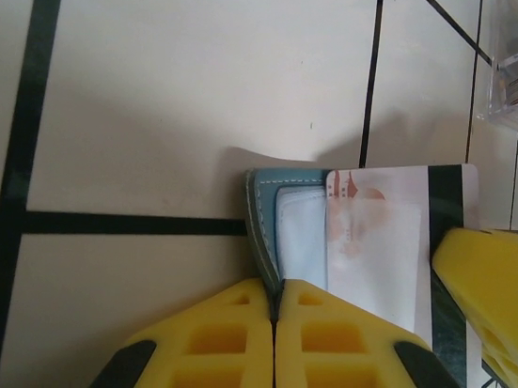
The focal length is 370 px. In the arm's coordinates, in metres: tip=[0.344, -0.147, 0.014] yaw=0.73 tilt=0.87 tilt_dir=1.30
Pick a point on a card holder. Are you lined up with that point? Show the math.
Card holder: at (265, 209)
Going straight down, the gripper lands at: (257, 293)
Offset right in the image ≈ -0.003 m
Offset up in the image ≈ 0.023 m
Image right, in the arm's axes = (cos(yaw), sin(yaw)) = (cos(0.73), sin(0.73)) = (0.745, 0.667)
Image up, in the arm's axes = (-sin(yaw), cos(yaw)) = (-0.667, 0.745)
Move = offset right · image right + offset up · image up = -0.003 · (0.745, 0.667) + 0.023 · (-0.667, 0.745) = (-0.018, 0.015) m
Target = tip + move = (0.344, -0.147) + (-0.018, 0.015) = (0.326, -0.132) m
Length of the move = √((-0.018)² + 0.015²) = 0.023 m
Lined up (within 0.02 m)? 0.023 ≥ 0.02, so no
